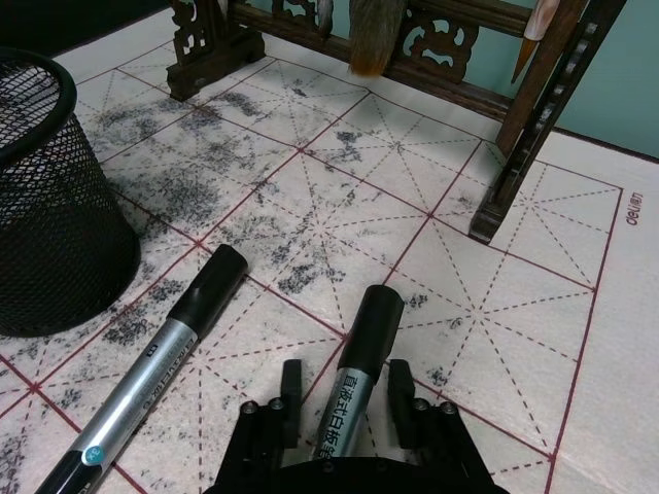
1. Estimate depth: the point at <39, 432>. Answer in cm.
16.4
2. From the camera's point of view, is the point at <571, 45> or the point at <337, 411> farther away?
point at <571, 45>
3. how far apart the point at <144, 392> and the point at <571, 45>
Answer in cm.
24.4
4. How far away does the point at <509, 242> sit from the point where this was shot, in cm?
24.1
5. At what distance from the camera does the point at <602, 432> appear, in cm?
17.2
